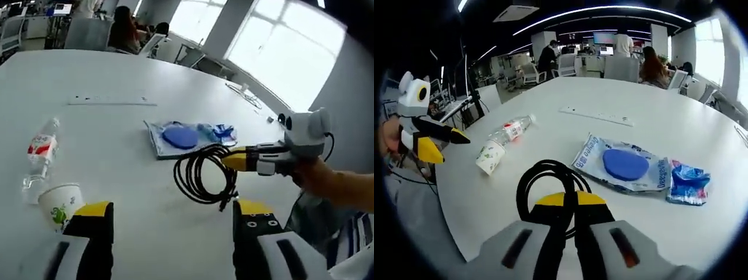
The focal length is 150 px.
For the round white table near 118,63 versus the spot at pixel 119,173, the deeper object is the round white table near 118,63.
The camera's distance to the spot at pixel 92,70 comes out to 51 cm.
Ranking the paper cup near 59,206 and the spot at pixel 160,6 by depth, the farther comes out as the spot at pixel 160,6.
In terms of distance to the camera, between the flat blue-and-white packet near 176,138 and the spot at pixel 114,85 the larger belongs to the spot at pixel 114,85.
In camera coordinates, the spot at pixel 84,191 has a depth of 21 cm.
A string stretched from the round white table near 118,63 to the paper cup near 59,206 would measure 76 cm.
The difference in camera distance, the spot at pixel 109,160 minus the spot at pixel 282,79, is -163 cm.
